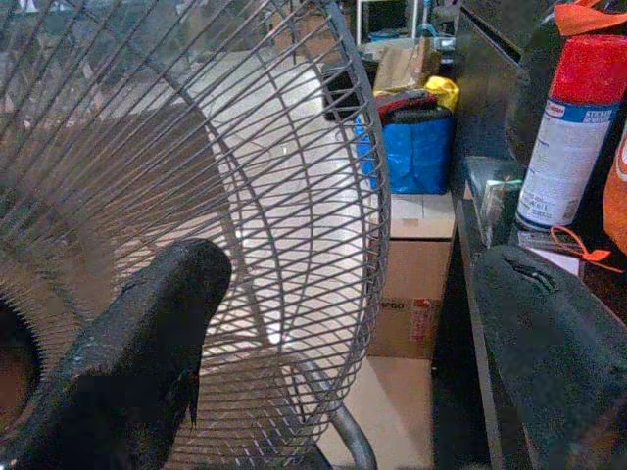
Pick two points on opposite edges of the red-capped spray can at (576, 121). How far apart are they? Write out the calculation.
True size ≈ 20.4 cm
Opposite edges: (541, 229), (605, 35)
Size in pixels = √((605 − 541)² + (229 − 35)²) = 204 px
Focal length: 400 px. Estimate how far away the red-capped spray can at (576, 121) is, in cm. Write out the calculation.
Depth = focal length × true size ÷ size in pixels = 400 × 20.4 ÷ 204 = 40.0 cm
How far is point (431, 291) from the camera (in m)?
0.912
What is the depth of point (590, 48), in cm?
36.3
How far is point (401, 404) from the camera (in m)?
0.939
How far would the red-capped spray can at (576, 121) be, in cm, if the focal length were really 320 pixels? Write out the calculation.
Depth = focal length × true size ÷ size in pixels = 320 × 20.4 ÷ 204 = 32.0 cm
